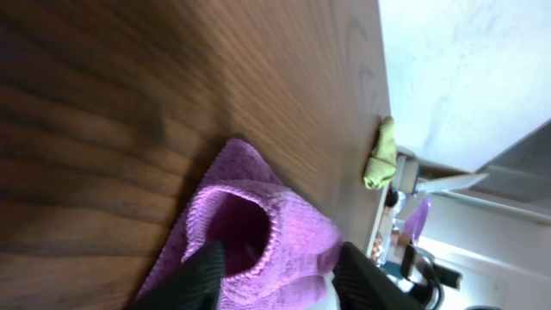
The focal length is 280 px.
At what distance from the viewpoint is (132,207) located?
115 mm

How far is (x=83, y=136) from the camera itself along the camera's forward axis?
0.091 m

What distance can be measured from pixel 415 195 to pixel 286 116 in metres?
1.345

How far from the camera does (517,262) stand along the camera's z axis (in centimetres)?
239.9

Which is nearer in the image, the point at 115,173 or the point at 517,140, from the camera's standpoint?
the point at 115,173

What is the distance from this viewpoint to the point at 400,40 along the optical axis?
517 mm

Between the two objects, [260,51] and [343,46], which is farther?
[343,46]

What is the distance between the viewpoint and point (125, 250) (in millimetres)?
117

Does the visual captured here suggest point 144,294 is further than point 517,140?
No

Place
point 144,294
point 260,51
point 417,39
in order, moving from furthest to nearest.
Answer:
point 417,39 > point 260,51 > point 144,294

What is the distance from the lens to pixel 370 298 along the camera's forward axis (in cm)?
6.2

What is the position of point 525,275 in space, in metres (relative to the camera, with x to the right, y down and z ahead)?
(2.124, 1.033, 2.375)

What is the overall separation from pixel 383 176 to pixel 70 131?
63.8cm

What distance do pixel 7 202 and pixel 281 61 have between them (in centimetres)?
16.1

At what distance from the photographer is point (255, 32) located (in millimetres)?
160

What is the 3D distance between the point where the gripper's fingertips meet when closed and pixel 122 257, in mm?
68

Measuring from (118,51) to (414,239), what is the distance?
2.026 metres

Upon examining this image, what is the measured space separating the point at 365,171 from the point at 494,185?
7.056ft

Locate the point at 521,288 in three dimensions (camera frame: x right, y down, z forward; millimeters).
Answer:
(2090, 1145, 2378)

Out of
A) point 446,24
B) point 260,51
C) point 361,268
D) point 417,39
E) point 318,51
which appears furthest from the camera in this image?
point 417,39

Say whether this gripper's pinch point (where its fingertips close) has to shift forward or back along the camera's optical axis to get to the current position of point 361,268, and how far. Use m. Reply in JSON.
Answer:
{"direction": "back", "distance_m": 0.023}

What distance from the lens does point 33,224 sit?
85mm

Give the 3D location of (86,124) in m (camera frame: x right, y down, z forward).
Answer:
(-0.063, -0.010, 0.091)

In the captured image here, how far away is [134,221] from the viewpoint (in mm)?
118

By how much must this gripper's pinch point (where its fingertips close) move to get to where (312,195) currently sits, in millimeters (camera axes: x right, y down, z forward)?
(43, 14, 241)

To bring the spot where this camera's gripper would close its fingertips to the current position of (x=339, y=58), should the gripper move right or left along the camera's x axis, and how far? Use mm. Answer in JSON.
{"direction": "right", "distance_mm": 68}

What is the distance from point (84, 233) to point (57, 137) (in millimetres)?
37
